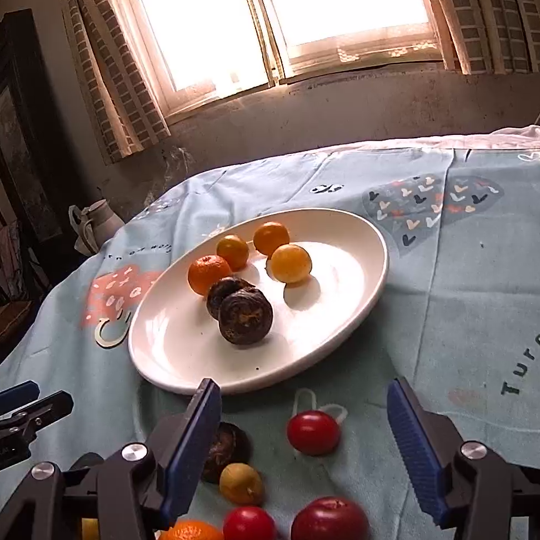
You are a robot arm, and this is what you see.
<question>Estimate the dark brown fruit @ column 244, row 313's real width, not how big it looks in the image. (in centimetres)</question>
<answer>4.5 centimetres</answer>
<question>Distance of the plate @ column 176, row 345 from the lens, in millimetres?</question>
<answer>308 millimetres</answer>
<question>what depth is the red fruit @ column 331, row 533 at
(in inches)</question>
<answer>5.1 inches</answer>
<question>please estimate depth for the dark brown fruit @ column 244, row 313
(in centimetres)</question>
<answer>27.3 centimetres</answer>
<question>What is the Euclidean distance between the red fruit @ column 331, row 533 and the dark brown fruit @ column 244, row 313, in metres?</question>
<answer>0.183 metres</answer>
